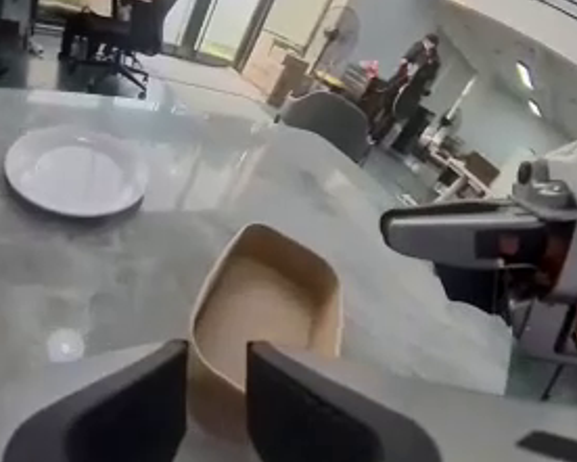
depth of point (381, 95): 391.2 cm.
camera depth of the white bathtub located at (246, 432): Not in frame.
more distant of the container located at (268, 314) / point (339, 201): Point (339, 201).
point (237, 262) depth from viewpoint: 31.6 cm.
